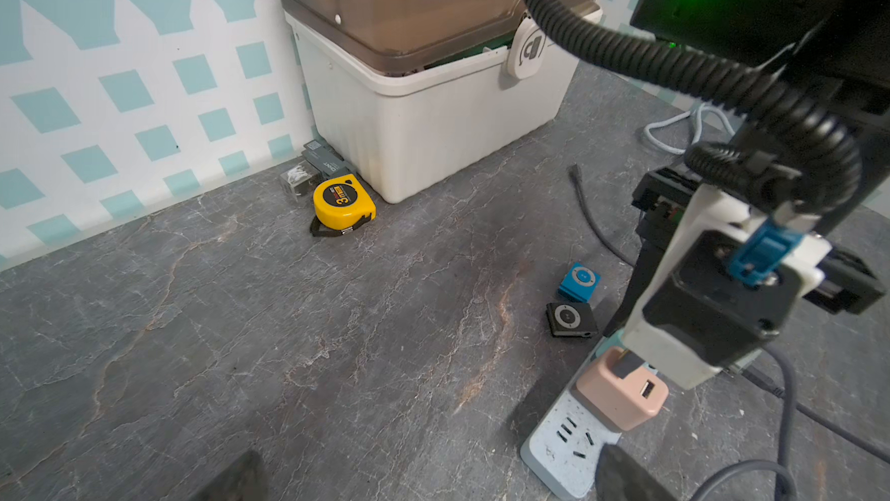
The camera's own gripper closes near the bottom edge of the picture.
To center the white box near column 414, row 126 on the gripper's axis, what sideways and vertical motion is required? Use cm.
left: 1.2 cm / up: 6.6 cm
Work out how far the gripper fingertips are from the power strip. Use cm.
17.6 cm
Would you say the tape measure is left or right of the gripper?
left
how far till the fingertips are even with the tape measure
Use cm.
27.6 cm
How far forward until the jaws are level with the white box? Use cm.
27.2 cm
